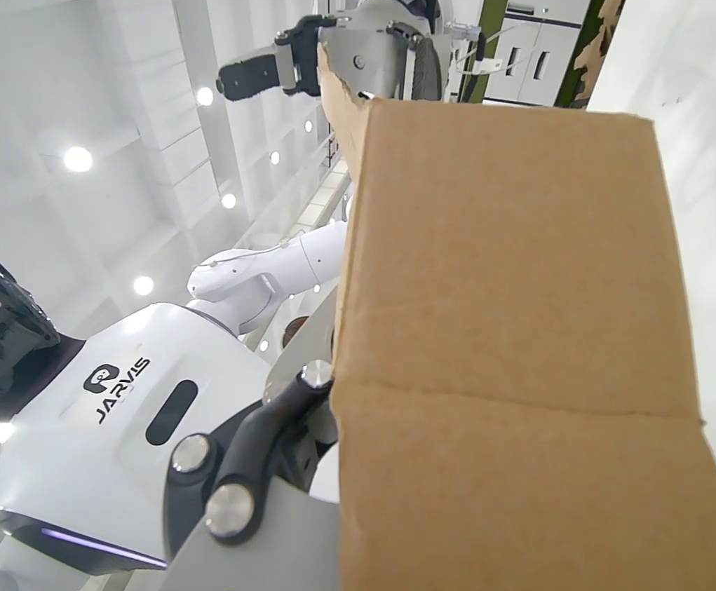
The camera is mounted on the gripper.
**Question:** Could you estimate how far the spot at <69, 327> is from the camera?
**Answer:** approx. 378.5 cm

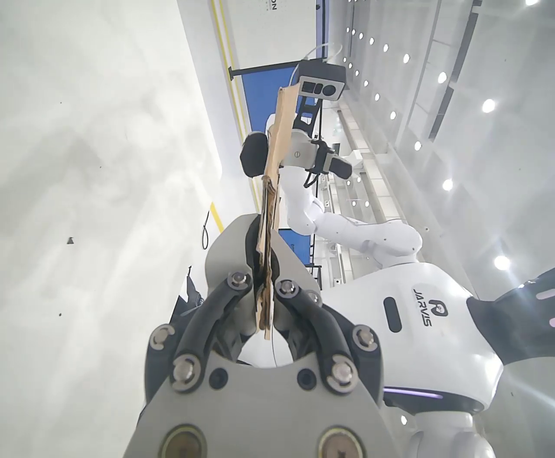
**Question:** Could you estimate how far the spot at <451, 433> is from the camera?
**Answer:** approx. 30.2 cm

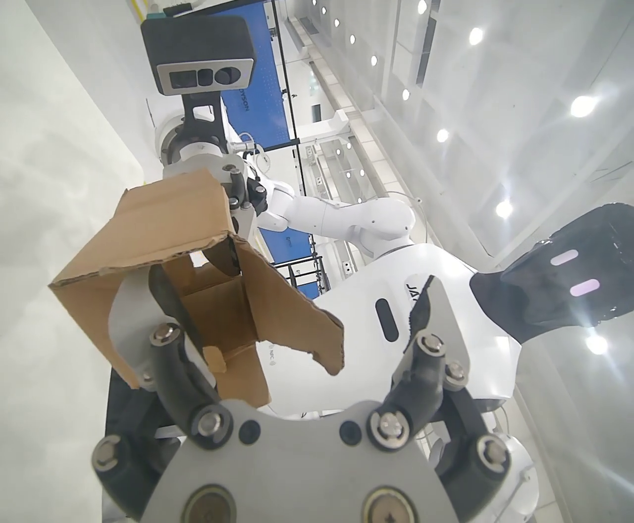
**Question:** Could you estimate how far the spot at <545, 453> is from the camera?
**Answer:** approx. 338.4 cm

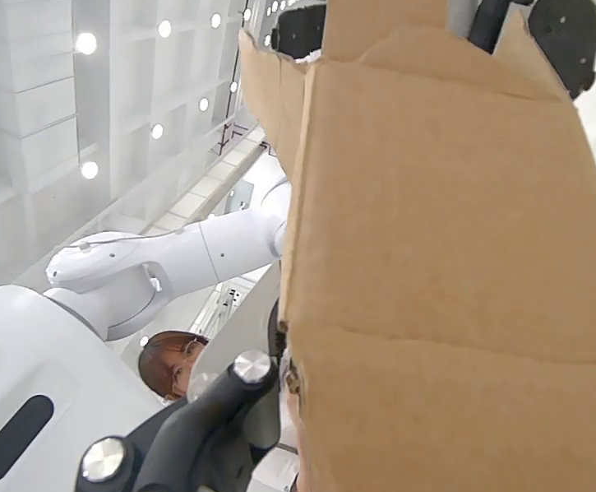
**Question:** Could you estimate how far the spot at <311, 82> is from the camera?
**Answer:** approx. 10.1 cm

